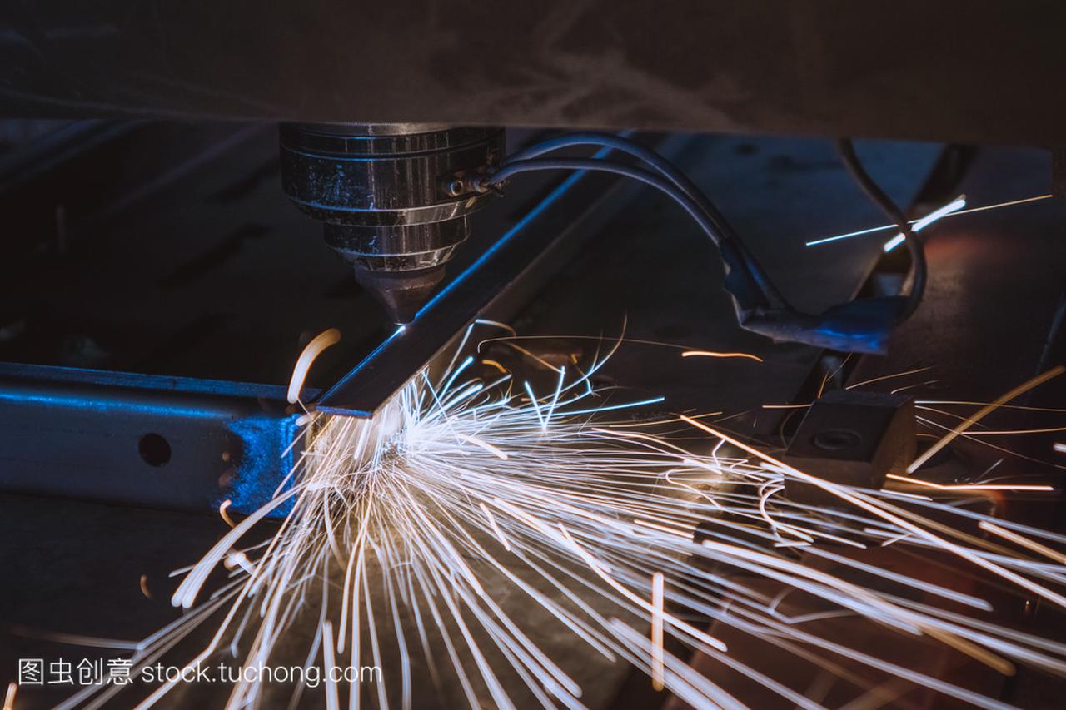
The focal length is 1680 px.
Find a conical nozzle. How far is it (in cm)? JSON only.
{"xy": [400, 289], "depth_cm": 48.7}
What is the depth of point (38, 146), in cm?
71.6
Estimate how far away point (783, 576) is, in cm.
44.4
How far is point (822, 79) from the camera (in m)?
0.343
